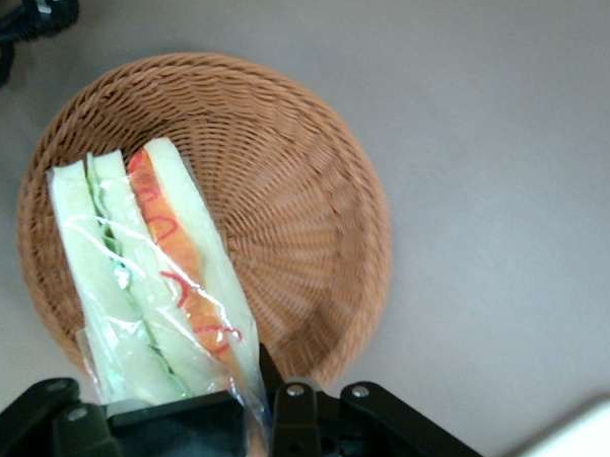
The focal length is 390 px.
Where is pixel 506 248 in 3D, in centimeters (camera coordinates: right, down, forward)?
(17.5, 1.8, 33.9)

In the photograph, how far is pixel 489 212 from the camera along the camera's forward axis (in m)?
0.335

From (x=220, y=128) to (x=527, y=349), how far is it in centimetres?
33.5

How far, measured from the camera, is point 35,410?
0.319ft

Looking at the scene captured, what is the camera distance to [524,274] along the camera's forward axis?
342mm

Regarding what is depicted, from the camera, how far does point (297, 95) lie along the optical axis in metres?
0.280

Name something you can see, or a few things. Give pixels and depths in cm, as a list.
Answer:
- sandwich (153,267): 13.9 cm

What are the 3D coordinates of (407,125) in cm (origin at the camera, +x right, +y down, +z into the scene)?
(8.6, -8.7, 32.9)

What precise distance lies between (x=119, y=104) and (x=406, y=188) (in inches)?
9.46

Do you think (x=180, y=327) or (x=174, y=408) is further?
(x=180, y=327)

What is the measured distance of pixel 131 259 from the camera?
0.139m

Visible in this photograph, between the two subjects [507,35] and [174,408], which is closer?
[174,408]

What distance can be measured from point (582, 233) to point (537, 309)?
0.075m

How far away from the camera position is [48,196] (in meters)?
0.312

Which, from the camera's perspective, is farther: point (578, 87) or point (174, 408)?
point (578, 87)

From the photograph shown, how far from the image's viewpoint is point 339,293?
32.9 cm

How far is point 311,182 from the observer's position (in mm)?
330

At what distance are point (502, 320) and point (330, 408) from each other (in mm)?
293
